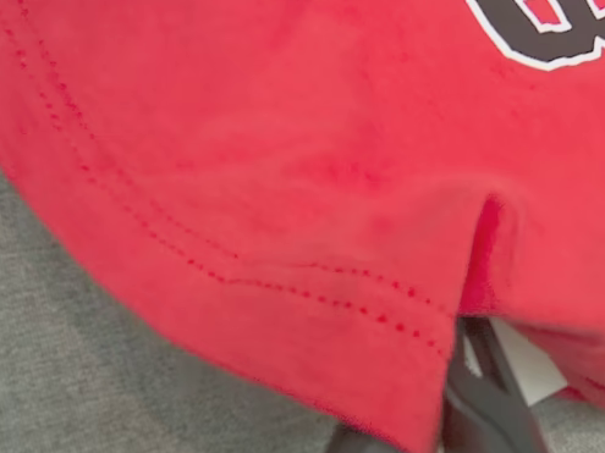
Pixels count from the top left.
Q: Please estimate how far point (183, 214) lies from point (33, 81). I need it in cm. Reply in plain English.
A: A straight line from point (183, 214) to point (33, 81) would be 4.5 cm long.
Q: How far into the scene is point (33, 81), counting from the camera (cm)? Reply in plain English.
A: Point (33, 81) lies at roughly 13.8 cm from the camera.
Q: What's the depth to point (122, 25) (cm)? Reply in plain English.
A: Measured from the camera, point (122, 25) is 14.8 cm away.
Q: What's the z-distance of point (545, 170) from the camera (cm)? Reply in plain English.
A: The distance between the lens and point (545, 170) is 16.2 cm.
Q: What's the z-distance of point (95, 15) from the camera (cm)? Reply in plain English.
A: Relative to the camera, point (95, 15) sits at a depth of 14.7 cm.
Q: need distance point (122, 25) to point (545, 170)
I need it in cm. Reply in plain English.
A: Point (122, 25) and point (545, 170) sit about 11.4 cm from each other.
